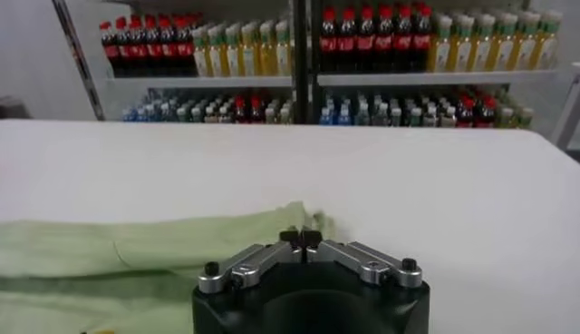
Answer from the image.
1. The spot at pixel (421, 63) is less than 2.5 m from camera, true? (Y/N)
Y
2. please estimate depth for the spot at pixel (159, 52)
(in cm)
~131.3 cm
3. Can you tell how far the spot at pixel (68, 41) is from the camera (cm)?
~125.5 cm
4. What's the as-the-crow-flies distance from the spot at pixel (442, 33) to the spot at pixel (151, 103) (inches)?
~55.7 in
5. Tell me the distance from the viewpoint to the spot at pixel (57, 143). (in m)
~0.592 m
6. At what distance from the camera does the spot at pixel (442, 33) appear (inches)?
~44.1 in
